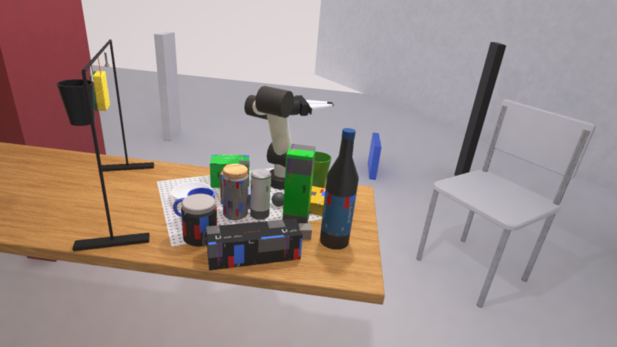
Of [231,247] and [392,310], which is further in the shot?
[392,310]

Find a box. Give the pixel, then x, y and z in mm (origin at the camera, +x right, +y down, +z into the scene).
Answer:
(253, 244), at (-121, 157, 847)

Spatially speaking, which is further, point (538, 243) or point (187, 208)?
point (538, 243)

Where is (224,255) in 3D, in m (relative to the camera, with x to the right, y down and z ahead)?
(-0.185, 0.181, 0.838)

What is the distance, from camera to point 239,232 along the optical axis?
34.01 inches

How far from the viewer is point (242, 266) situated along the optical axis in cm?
86.5

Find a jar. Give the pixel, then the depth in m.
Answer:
[235,191], 0.988 m

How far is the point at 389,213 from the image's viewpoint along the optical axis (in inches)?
97.75

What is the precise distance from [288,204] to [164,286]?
1051mm

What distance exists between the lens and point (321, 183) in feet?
4.014

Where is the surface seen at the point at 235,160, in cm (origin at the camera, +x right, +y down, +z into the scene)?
(-22.7, -3.9, 118.0)

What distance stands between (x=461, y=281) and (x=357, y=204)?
42.85 inches

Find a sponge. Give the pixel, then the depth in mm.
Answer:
(100, 91), 913 mm

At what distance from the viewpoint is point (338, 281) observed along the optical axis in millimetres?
847

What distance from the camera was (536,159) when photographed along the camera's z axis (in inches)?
71.68

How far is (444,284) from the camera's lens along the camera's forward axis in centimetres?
189.8

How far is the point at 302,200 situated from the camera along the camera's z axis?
0.977m

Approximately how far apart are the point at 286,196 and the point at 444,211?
1864 mm

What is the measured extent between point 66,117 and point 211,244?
1.384 metres
